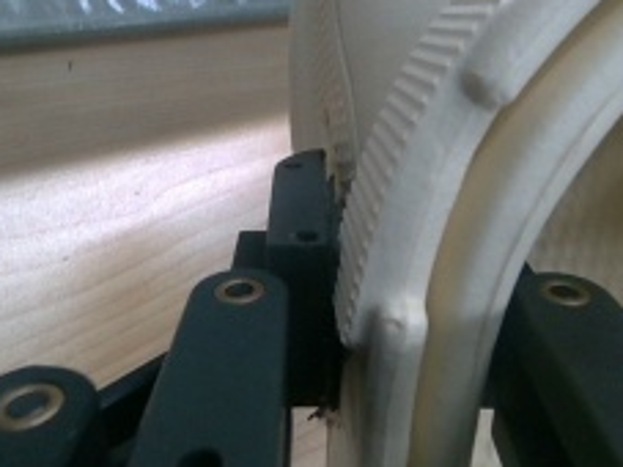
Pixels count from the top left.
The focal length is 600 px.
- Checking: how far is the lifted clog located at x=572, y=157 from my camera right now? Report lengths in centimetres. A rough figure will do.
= 7
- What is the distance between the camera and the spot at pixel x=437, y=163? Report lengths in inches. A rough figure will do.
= 3
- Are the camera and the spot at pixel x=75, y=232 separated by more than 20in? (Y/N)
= N.
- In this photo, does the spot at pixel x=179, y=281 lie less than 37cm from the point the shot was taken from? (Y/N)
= Y.
